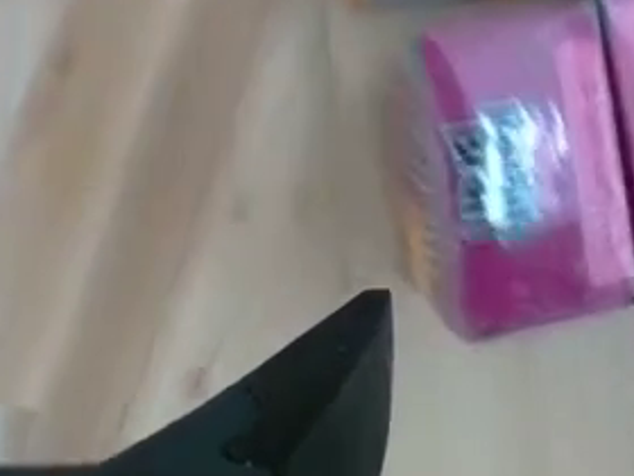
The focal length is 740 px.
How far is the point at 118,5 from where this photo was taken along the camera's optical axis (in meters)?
0.31

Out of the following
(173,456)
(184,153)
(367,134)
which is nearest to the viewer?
(173,456)

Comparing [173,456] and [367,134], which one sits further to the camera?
[367,134]

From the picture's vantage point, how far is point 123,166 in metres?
0.31

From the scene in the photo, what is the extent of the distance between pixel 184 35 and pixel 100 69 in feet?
0.12

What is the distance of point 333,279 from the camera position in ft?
1.04

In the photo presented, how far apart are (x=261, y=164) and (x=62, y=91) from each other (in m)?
0.08

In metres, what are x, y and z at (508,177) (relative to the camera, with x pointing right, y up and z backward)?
(0.042, 0.013, -0.158)

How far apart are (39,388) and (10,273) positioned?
0.05 metres

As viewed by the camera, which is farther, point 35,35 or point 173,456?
point 35,35

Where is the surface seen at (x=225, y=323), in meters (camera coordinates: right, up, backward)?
(-0.036, -0.035, -0.317)

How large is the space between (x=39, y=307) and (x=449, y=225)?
20.6 cm

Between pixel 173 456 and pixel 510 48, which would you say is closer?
pixel 173 456

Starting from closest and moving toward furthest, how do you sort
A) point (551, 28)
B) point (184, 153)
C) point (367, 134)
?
point (551, 28) < point (367, 134) < point (184, 153)

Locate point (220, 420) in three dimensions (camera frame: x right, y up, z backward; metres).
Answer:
(-0.008, -0.016, -0.070)

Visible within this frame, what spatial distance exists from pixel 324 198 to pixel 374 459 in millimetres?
226

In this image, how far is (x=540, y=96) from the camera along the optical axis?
15.7 centimetres

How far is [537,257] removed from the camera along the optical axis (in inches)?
6.23

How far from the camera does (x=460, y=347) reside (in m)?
0.28

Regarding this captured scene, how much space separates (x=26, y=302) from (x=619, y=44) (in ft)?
0.82

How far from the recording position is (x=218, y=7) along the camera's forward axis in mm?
309

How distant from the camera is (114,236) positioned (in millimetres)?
314

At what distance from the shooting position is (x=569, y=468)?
11.38 inches
